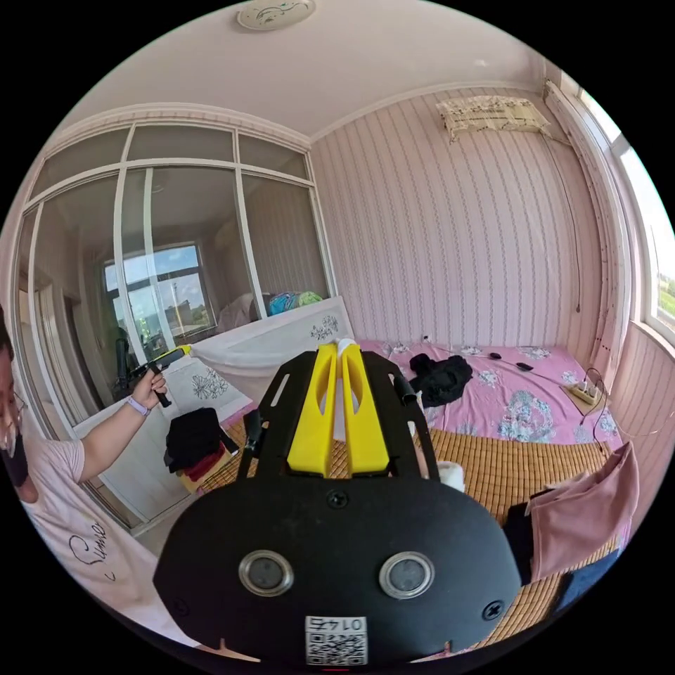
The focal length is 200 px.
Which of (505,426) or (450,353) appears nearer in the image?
(505,426)

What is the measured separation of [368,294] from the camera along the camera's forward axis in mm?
1851

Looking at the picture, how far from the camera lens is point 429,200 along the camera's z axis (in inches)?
47.58

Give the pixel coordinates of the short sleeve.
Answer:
(259, 350)

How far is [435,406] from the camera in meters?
0.893

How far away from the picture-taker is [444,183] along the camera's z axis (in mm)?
1079

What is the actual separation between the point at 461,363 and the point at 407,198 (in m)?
1.334

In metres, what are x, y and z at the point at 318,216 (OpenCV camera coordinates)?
(-0.194, -1.262, 1.713)

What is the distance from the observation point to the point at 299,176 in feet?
4.856

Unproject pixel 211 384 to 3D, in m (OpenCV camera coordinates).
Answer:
(-0.754, 0.239, 1.013)

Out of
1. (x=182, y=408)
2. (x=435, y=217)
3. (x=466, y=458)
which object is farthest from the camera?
(x=435, y=217)

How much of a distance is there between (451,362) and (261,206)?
180.2 cm

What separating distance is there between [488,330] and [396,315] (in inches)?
32.68

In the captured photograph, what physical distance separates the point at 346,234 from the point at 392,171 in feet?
2.352

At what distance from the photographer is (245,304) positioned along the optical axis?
51.07 inches

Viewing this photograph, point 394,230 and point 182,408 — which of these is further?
point 394,230

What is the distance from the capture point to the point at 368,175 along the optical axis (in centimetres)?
134.5

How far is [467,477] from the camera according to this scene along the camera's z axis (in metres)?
0.496

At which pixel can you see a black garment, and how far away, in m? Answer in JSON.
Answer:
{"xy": [440, 375], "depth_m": 1.038}
